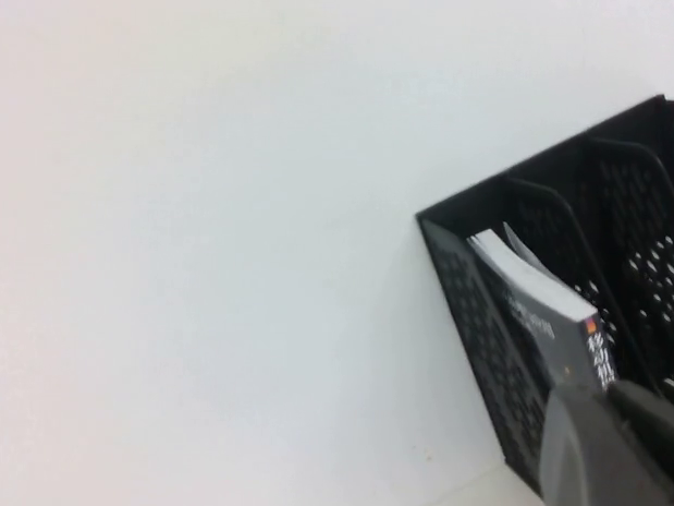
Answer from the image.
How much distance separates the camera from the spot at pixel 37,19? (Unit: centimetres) 44.3 cm
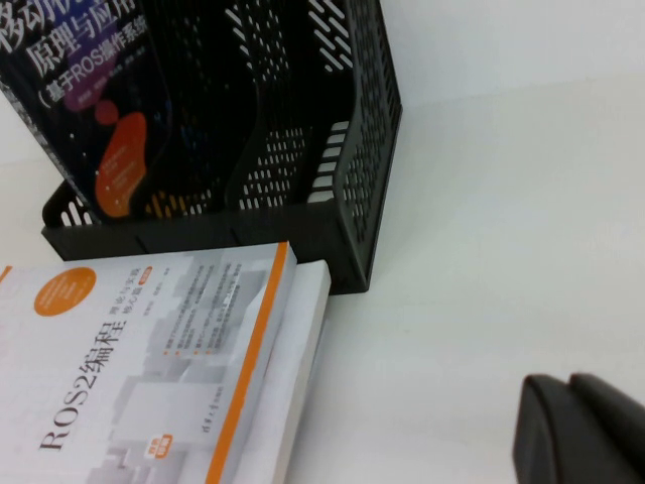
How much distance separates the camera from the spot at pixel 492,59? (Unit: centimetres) 60.1 cm
